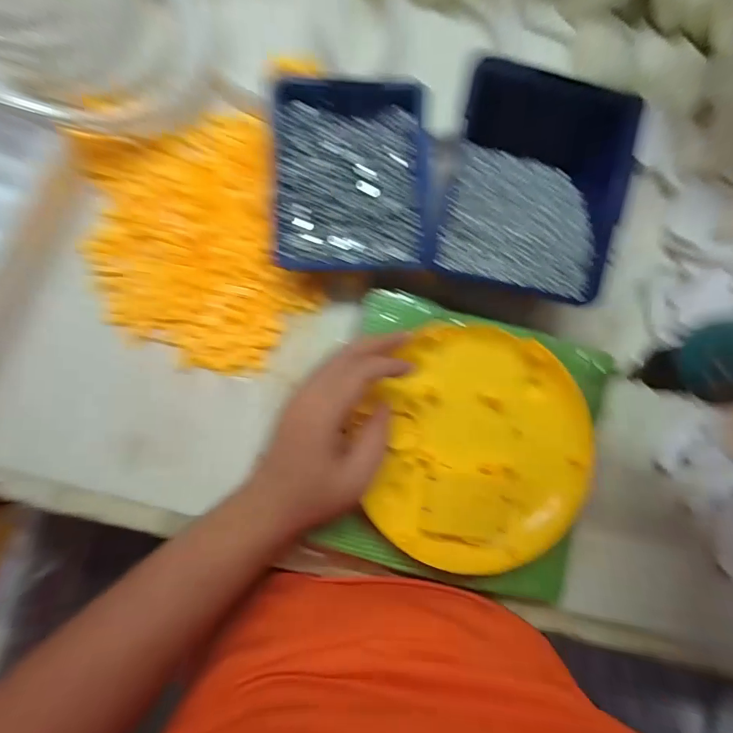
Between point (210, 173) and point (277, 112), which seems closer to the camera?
point (277, 112)

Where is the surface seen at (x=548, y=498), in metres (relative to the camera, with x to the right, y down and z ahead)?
(0.143, 0.103, 0.304)

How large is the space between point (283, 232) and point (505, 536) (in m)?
0.290

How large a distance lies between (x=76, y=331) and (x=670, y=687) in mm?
932

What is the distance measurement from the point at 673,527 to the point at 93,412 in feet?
1.713

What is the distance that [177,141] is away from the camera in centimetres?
31.9

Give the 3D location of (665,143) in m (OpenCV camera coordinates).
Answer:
(0.290, -0.217, 0.378)

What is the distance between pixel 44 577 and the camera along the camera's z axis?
43.9cm

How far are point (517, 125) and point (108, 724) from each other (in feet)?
1.866

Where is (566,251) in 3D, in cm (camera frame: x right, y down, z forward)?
(15.9, -9.2, 31.1)

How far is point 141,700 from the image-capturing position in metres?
0.255

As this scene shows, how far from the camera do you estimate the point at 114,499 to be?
311 millimetres

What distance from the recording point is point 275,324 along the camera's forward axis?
1.065ft

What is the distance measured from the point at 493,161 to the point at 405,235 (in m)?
0.114

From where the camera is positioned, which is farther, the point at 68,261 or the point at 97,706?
the point at 68,261

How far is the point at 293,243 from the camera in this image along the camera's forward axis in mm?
298

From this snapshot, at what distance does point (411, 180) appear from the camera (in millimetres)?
306

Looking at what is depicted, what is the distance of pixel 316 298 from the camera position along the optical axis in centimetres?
33.4

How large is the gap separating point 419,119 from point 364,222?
8.7 cm

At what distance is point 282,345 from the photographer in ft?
1.065

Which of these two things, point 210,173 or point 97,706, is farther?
point 210,173

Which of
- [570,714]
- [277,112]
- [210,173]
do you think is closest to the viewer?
[570,714]

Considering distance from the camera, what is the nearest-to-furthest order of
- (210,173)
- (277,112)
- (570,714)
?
(570,714) < (277,112) < (210,173)
